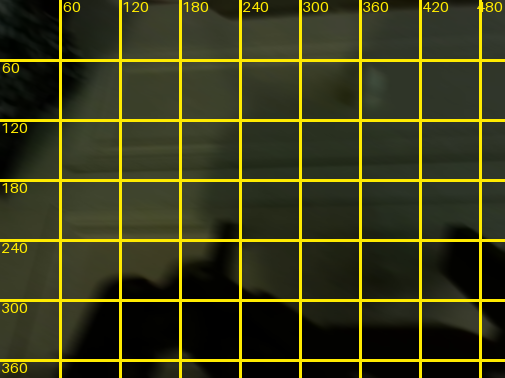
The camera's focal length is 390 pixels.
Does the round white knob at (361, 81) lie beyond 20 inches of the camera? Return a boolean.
false
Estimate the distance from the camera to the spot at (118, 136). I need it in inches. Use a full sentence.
From where the picture was taken, the spot at (118, 136) is about 8.1 inches away.
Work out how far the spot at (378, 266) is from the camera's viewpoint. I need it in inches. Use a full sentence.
The spot at (378, 266) lies at roughly 6.3 inches from the camera.
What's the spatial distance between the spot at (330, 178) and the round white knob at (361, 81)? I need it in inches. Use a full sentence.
The 3D distance between the spot at (330, 178) and the round white knob at (361, 81) comes to 2.0 inches.
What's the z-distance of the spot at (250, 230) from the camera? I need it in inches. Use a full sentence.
The distance from the camera to the spot at (250, 230) is 6.8 inches.
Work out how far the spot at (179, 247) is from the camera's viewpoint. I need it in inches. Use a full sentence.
The distance from the camera to the spot at (179, 247) comes out to 6.9 inches.
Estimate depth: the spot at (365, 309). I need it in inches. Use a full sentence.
The spot at (365, 309) lies at roughly 6.1 inches from the camera.
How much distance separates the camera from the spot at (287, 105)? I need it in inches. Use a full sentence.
The camera is separated from the spot at (287, 105) by 7.9 inches.
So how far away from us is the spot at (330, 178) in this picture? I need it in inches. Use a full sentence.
The estimated depth of the spot at (330, 178) from the camera is 7.1 inches.
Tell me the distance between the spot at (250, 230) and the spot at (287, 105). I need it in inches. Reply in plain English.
Straight-line distance, the spot at (250, 230) to the spot at (287, 105): 2.8 inches.
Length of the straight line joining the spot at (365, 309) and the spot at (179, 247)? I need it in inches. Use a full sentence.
A string stretched from the spot at (365, 309) to the spot at (179, 247) would measure 3.3 inches.
